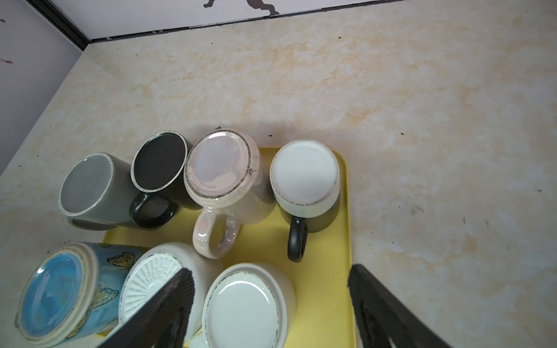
Measured from the camera, point <267, 335> is 17 cm away.
The range from the camera to point <324, 244> is 26 cm.
Point <123, 269> is at a depth of 22 cm.
In terms of distance to the camera, between point <389, 330> and point <472, 35> the larger belongs to point <472, 35>.
By my estimate, point <373, 334> is 8 cm from the camera.
The camera is separated from point <418, 118> by 30 cm.
